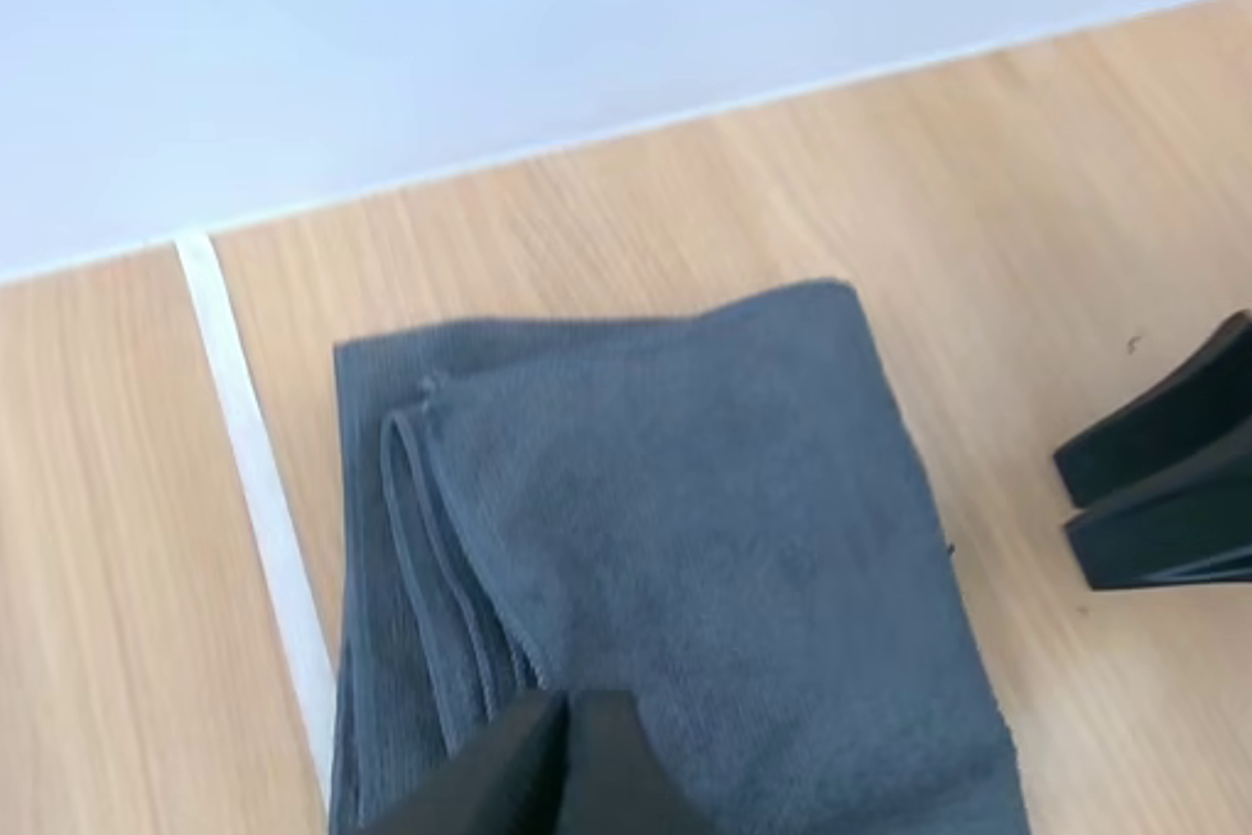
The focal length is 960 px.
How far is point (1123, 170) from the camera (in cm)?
39.4
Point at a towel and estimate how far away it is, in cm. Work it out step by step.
Location: (661, 568)
Opposite edges: (342, 656), (959, 587)
Size in the image = √((959 − 342)² + (656 − 587)²) = 621 px
Physical size ≈ 19.8 cm
Distance = focal length × physical size ÷ size in the image = 960 × 19.8 ÷ 621 = 30.6 cm
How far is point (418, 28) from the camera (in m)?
0.293
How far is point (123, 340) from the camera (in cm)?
32.0
